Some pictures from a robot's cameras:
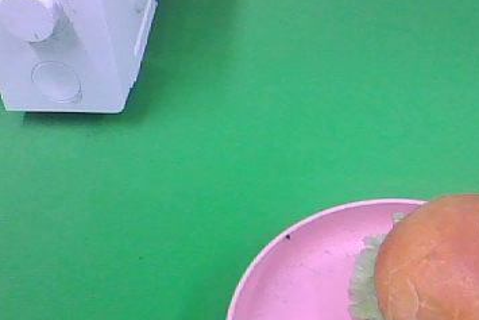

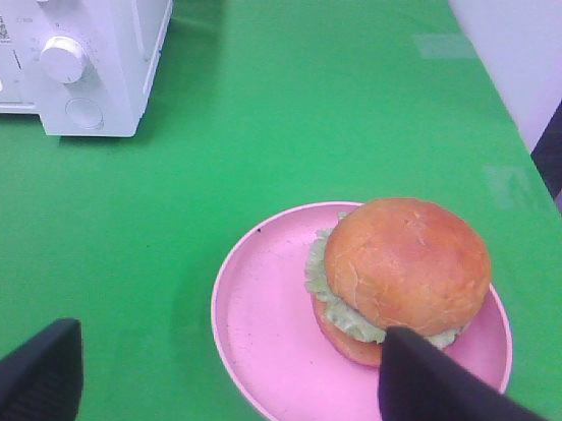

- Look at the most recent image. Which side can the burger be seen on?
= right
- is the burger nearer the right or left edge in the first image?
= right
